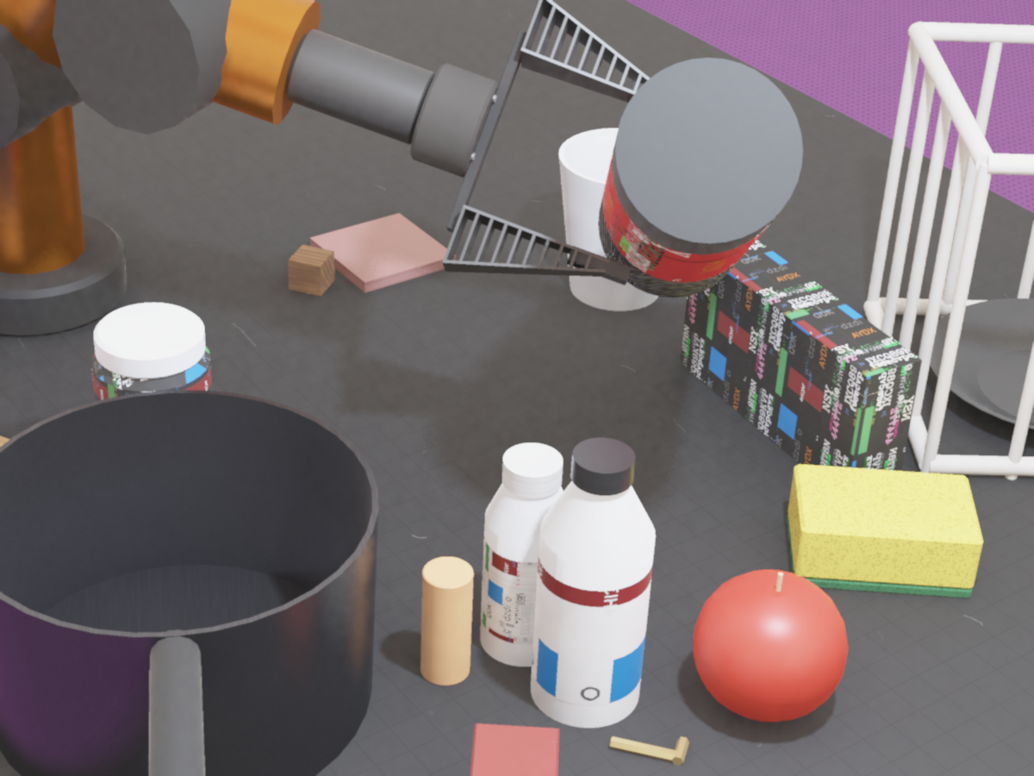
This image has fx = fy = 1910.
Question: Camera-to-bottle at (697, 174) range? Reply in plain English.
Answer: The bottle at (697, 174) sits 89.6 cm from the camera.

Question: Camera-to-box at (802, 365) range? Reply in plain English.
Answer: The box at (802, 365) sits 114.3 cm from the camera.

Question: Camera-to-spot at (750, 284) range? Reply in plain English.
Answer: The spot at (750, 284) sits 117.3 cm from the camera.

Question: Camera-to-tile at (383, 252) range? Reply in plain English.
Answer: The tile at (383, 252) sits 135.9 cm from the camera.

